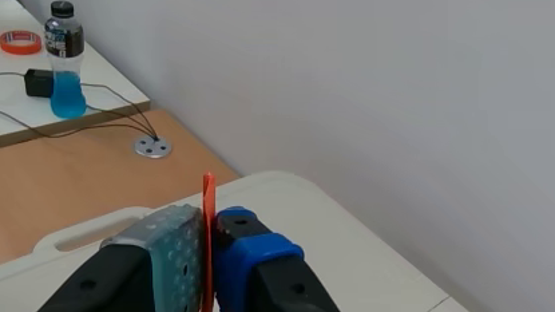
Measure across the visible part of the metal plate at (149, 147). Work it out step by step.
True span ≈ 7.3 cm
Opposite edges: (134, 146), (171, 149)
Span in the image = √((171 - 134)² + (149 - 146)²) = 37 px
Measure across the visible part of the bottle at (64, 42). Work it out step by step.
True span ≈ 22.3 cm
Opposite edges: (61, 0), (71, 116)
Span in the image = √((71 - 61)² + (116 - 0)²) = 116 px
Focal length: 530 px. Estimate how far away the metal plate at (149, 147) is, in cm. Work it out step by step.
Depth = focal length · true span / span in the image = 530 · 7.3 / 37 = 104.6 cm
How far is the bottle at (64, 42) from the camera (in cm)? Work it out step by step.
Depth = focal length · true span / span in the image = 530 · 22.3 / 116 = 101.9 cm
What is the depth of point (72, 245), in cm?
55.1
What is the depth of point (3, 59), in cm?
117.1
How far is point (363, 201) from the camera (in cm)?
82.0
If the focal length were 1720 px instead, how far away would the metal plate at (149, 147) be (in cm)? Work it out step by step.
Depth = focal length · true span / span in the image = 1720 · 7.3 / 37 = 339.4 cm
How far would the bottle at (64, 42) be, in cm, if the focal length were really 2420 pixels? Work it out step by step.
Depth = focal length · true span / span in the image = 2420 · 22.3 / 116 = 465.2 cm
